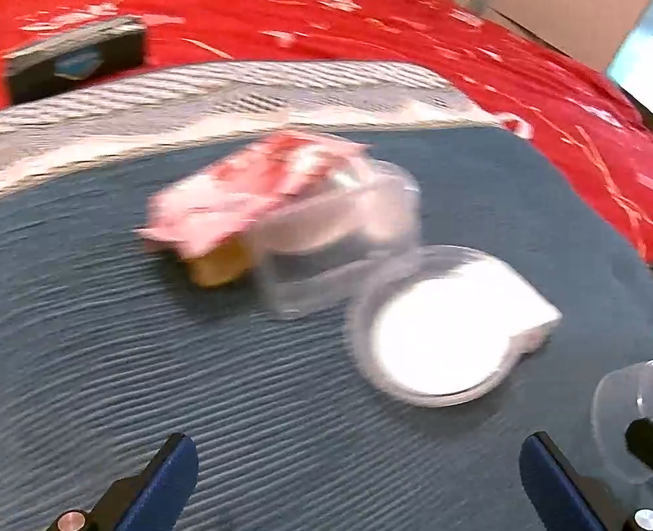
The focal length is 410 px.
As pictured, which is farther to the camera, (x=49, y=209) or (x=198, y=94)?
(x=198, y=94)

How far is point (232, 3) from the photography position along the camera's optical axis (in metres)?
0.62

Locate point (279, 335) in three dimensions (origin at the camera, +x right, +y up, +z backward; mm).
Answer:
(-25, -37, -214)

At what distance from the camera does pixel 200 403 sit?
0.18 metres

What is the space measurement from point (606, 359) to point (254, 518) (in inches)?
10.23

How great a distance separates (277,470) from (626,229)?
50.2 cm

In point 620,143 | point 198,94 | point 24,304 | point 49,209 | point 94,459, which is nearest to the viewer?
point 94,459

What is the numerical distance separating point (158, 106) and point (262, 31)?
0.27 m

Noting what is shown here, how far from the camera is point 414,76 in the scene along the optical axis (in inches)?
21.40

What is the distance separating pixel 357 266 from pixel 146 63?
14.63 inches

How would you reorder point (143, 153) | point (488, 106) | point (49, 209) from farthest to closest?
1. point (488, 106)
2. point (143, 153)
3. point (49, 209)

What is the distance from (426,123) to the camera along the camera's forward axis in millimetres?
445

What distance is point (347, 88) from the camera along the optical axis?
0.46 meters

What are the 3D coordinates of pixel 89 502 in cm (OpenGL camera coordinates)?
(-10.3, -9.5, -13.0)

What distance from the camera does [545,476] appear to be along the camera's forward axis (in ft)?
0.27

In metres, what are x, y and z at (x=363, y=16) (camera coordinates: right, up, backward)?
(0.069, 0.548, -0.772)

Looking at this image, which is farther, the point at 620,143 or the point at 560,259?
the point at 620,143

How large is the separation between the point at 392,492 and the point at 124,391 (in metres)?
0.14

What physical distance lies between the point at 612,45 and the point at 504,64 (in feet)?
3.45

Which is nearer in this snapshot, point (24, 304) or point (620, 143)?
point (24, 304)

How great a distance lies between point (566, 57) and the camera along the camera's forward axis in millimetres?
1079

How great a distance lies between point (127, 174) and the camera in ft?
0.91

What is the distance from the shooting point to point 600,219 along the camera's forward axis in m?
0.41
